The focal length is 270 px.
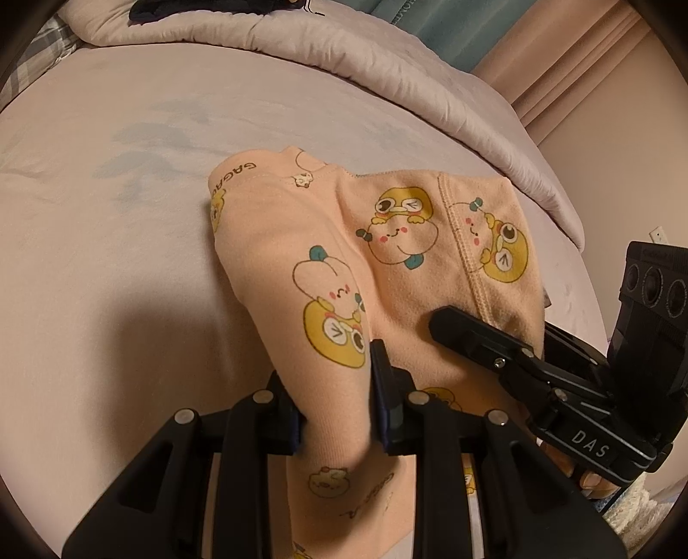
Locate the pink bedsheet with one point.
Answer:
(108, 258)

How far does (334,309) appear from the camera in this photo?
9.3 cm

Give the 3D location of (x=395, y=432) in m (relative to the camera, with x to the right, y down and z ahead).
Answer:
(0.016, 0.045, 0.070)

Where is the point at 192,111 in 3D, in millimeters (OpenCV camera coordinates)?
(-139, -159, 176)

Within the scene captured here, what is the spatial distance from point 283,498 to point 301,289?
0.347ft

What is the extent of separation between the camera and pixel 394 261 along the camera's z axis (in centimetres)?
14.4

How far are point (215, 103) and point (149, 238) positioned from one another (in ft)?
0.535

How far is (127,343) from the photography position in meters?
0.097

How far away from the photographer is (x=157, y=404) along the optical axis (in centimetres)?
9.3

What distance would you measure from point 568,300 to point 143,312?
575mm

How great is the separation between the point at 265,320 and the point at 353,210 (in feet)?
0.296

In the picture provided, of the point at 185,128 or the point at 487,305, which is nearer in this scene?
the point at 487,305

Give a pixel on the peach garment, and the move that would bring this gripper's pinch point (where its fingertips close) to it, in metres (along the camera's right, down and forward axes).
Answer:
(387,258), offset (0.024, -0.049, 0.014)

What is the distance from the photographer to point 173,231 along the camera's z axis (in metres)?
0.132

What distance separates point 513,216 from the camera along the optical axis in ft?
0.473

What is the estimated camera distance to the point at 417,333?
13.8cm

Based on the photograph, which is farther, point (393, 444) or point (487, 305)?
point (487, 305)

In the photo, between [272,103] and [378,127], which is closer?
[272,103]

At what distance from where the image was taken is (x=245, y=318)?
13.2 centimetres
